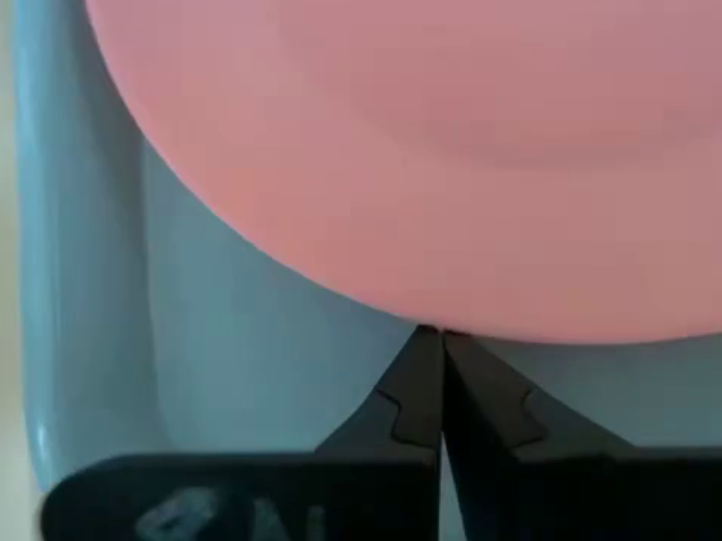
Question: What's the distance from my viewpoint to pixel [122, 328] (metres)? Just the number.
Answer: 0.138

Question: Is the camera more than 0.2 m away from pixel [26, 140]? Answer yes or no.
Answer: no

Question: need distance the plate at [521, 136] to pixel [122, 328]
Report lengths in metres. Just the number.
Answer: 0.117

